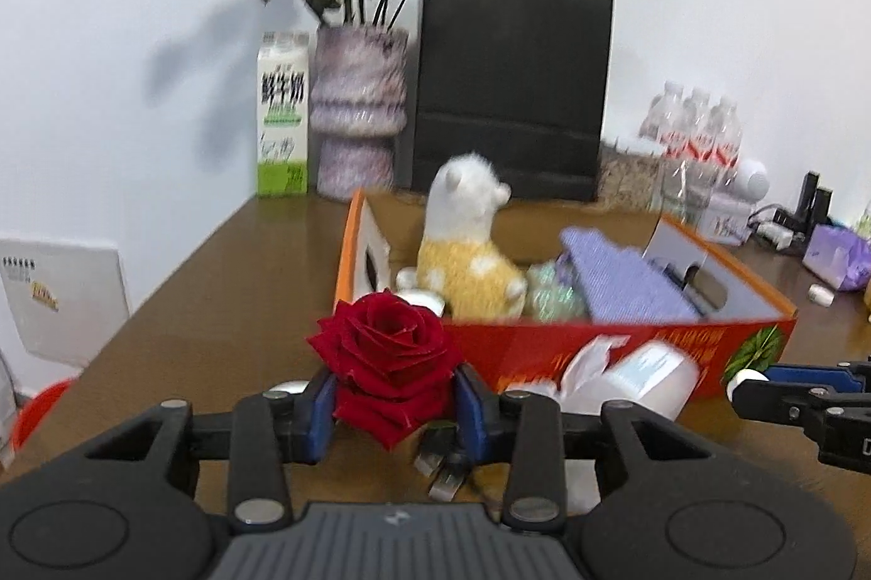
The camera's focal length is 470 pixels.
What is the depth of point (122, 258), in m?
0.84
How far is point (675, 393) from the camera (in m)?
0.20
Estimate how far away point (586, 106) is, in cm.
57.4
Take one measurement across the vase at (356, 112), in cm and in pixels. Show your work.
Physical size ~ 12.7 cm
Edges: (311, 112), (405, 114)
Size in pixels = sqrt((405 - 311)**2 + (114 - 112)**2) = 94 px
